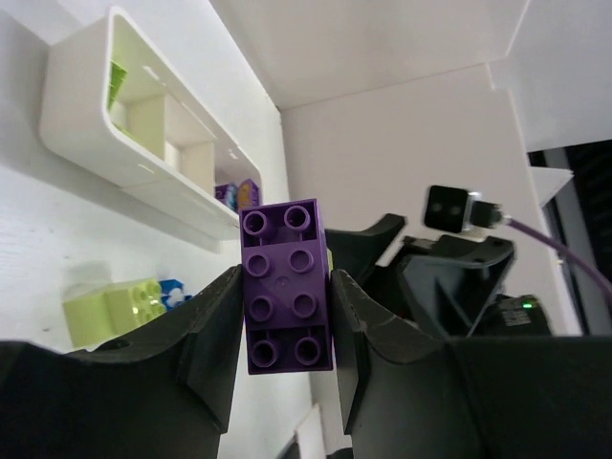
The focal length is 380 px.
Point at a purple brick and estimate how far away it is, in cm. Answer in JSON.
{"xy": [285, 277], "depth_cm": 13.9}
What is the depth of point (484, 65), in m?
0.868
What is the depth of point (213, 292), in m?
0.113
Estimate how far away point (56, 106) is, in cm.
23.5
